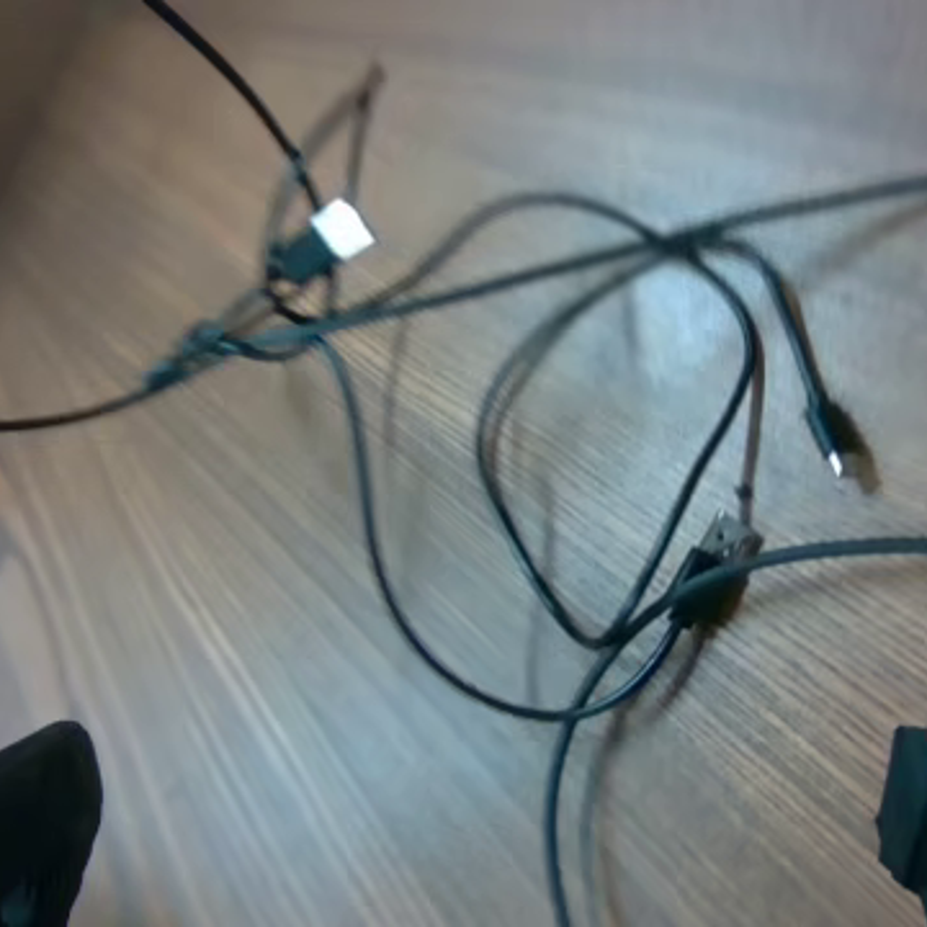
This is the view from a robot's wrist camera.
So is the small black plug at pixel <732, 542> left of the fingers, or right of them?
Right, as far as I can tell.
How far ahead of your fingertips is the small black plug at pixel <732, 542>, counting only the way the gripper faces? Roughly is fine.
Around 5 inches to go.
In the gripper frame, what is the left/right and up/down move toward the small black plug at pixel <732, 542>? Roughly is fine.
Move the gripper 3 inches right and 2 inches down.
